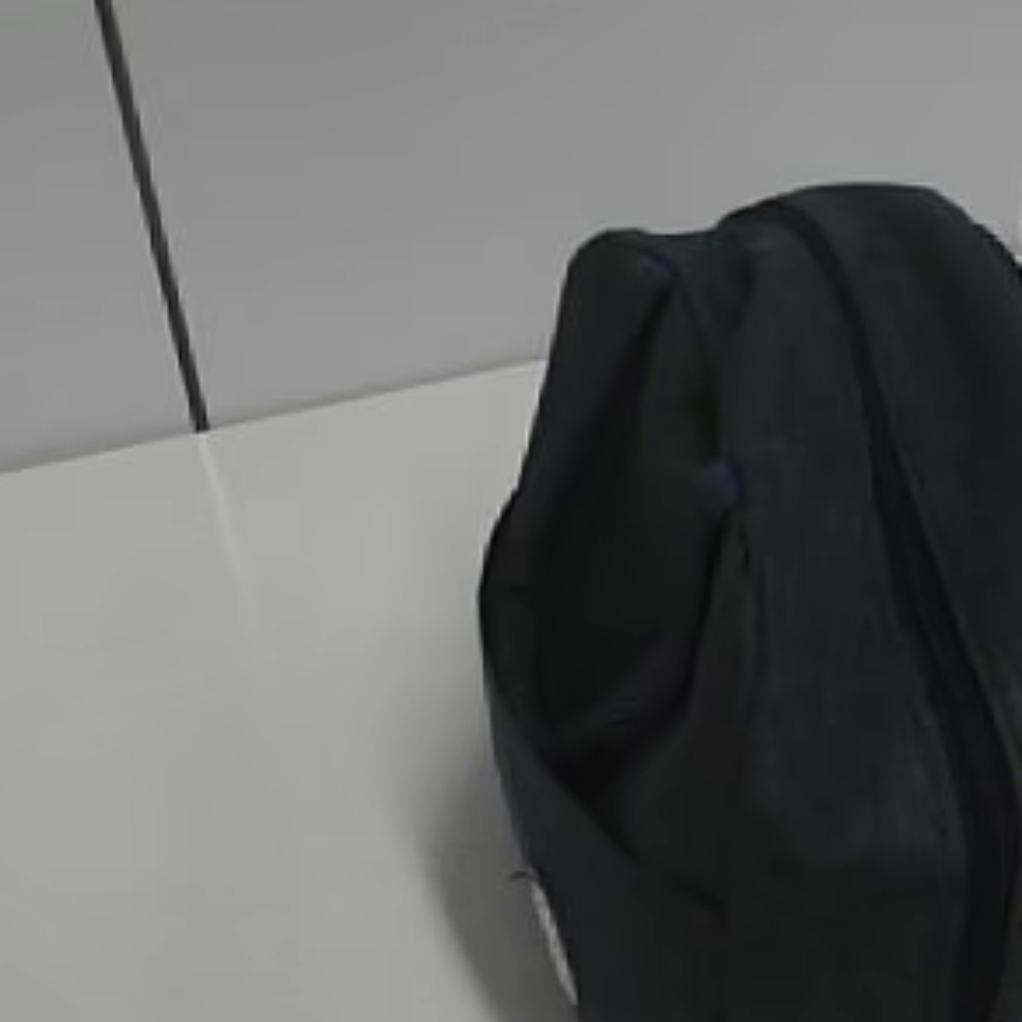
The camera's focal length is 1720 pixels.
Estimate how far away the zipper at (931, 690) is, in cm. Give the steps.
Real size ~ 15.9 cm
Endpoints: (825, 234), (1000, 984)
Size in the image = sqrt((1000 - 825)**2 + (984 - 234)**2) = 770 px
Distance = focal length * real size / size in the image = 1720 * 15.9 / 770 = 35.5 cm
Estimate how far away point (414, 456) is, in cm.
59.7
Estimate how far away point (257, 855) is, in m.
0.47
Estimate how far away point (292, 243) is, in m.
0.64
